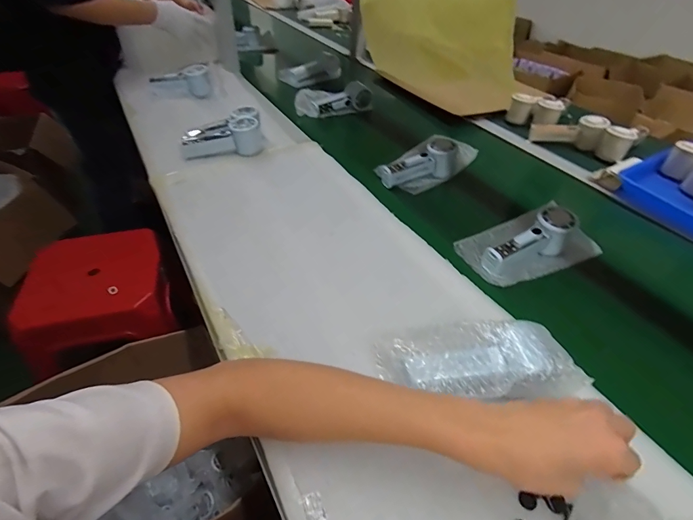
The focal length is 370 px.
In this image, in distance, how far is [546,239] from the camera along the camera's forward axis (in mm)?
546

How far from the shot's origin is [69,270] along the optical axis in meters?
0.850

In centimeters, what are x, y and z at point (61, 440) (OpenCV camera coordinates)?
(-17.4, 11.0, 22.7)

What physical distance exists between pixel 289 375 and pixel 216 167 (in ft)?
1.730

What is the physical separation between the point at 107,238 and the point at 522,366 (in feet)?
3.139

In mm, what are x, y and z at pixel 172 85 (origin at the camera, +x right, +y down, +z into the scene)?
(-423, -424, 906)

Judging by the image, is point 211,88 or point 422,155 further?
point 211,88

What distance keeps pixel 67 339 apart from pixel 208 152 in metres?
0.500

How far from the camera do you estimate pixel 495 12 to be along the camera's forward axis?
1.126ft

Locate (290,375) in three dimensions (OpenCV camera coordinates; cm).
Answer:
(-5.0, 10.3, 32.9)

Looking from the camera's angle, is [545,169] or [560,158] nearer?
[560,158]

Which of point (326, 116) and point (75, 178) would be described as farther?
point (75, 178)

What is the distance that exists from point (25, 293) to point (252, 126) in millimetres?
607

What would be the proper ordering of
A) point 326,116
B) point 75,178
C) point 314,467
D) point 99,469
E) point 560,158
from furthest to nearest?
point 75,178
point 326,116
point 560,158
point 314,467
point 99,469

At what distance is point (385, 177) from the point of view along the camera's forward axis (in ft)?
2.215

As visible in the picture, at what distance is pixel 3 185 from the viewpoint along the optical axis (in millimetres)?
1200

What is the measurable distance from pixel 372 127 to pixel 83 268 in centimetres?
78.3

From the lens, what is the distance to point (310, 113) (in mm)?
897

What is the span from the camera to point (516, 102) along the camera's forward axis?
2.983ft

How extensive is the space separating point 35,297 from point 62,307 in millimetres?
67

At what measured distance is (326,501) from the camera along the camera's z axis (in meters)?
0.326

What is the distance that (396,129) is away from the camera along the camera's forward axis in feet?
3.329

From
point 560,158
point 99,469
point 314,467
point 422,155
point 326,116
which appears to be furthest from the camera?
point 326,116
